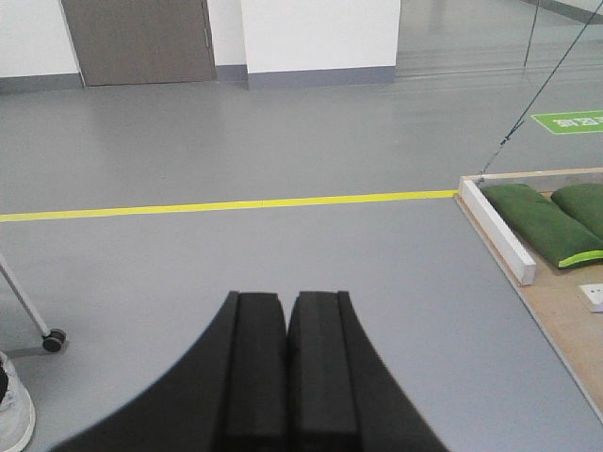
**From this vantage point, how far off is the surface at 345,210?**
5.9ft

**Give me the range from the camera to the surface at 461,77.**
9.9ft

**Which is further off, the surface at 436,119 or the surface at 389,393?**
The surface at 436,119

**Range to the surface at 115,327?**
4.4ft

